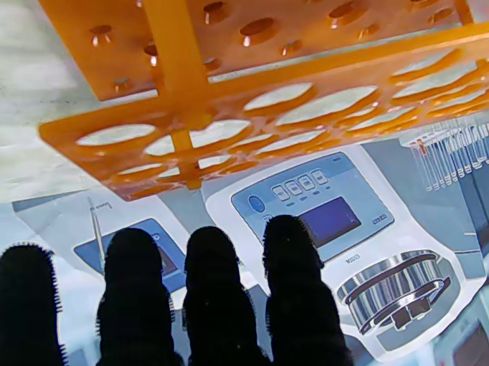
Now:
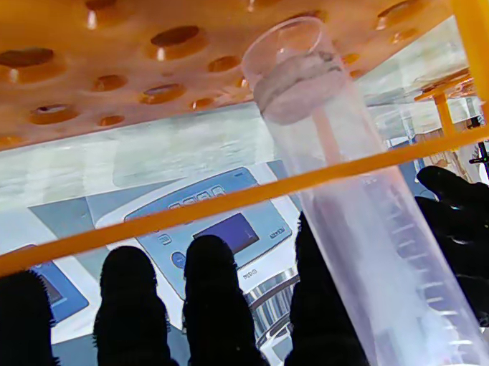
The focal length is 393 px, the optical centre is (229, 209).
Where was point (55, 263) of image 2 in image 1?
[171, 236]
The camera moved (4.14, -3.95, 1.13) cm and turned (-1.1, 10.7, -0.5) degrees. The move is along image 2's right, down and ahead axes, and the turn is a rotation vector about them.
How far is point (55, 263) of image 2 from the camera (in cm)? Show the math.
Match in image 1: (171, 236)
Lens distortion: small
Without the rotation = (171, 236) rotated by (1.1, -10.7, 0.5) degrees = (93, 229)
Parallax in x = 93 - 55 = 38 px
Pixels from centre = 93 - 229 = -136 px
Depth = (focal length * move right - pixels from centre * move ahead) / parallax = (393 * 4.14 - (-136) * 1.13) / 38 = (1627.02 - (-153.68)) / 38 = 1780.7 / 38 = 46.9 cm
